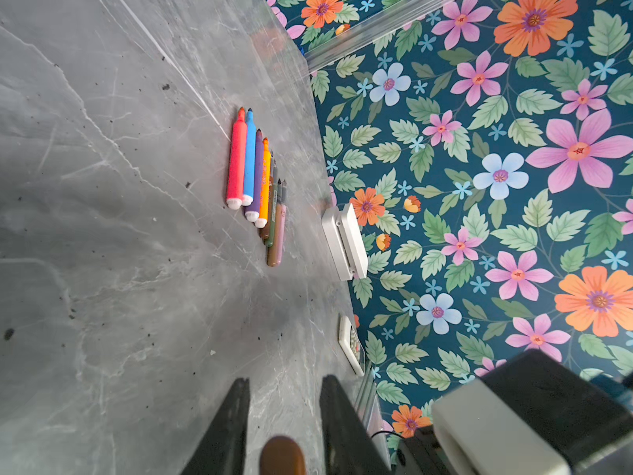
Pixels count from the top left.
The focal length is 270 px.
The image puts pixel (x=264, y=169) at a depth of 32 centimeters.
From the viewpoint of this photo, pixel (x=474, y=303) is 61 centimeters away.
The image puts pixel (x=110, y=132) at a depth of 16 centimeters.
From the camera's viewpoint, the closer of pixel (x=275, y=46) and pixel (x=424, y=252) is pixel (x=275, y=46).
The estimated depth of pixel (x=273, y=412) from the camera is 27 centimeters.
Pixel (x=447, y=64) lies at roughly 61 centimeters from the camera.
